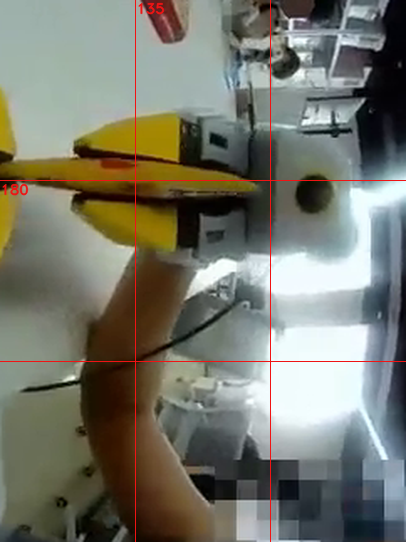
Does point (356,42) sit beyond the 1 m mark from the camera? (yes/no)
yes
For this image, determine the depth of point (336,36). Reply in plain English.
It's 2.95 m away.
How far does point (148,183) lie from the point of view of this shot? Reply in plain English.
Depth: 0.13 m.
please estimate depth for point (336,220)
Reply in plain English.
I'd say 0.21 m.
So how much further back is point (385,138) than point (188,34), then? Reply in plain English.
Estimated 3.42 m.
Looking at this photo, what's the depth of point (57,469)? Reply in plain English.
Looks like 1.59 m.
